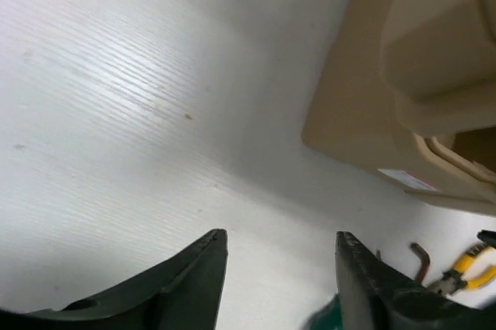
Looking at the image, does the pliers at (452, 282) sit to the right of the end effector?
yep

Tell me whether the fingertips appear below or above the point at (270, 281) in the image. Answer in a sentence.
The fingertips appear above the point at (270, 281) in the image.

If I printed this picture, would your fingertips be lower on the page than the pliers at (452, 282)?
Nope.

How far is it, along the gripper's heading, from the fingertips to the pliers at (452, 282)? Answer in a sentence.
The pliers at (452, 282) lies ahead of the gripper tips, along the gripper axis, by 5.1 in.

